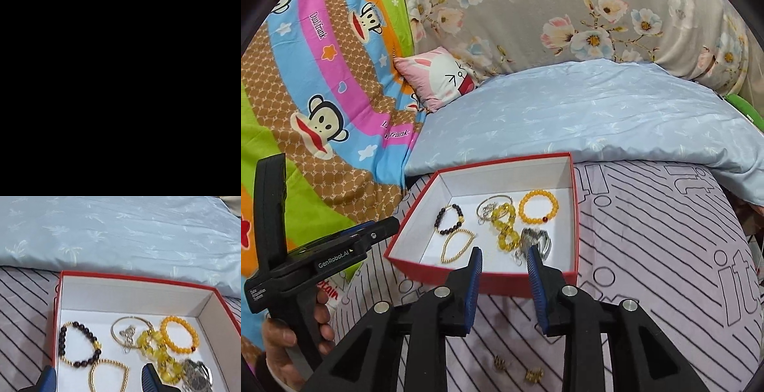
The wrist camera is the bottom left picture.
Operator: which is deeper the spot at pixel [226, 332] or the silver watch seen at [197, 381]
Robot: The spot at pixel [226, 332] is farther.
Operator: More than 26cm between the camera and the light blue pillow seen at [115, 225]?
Robot: Yes
Operator: I want to know how far the spot at pixel [105, 304] is from the camera.
Robot: Close to 29.4cm.
Operator: How far away does the red box seen at [239, 335] sit from the point where this was shot?
Robot: Approximately 24.9cm.
Operator: distance from the light blue pillow seen at [115, 225] to the spot at pixel [238, 255]?
Robot: 36.3cm or so.
Operator: Depth estimate for the spot at pixel [79, 243], please.
Robot: It's roughly 36.2cm from the lens.
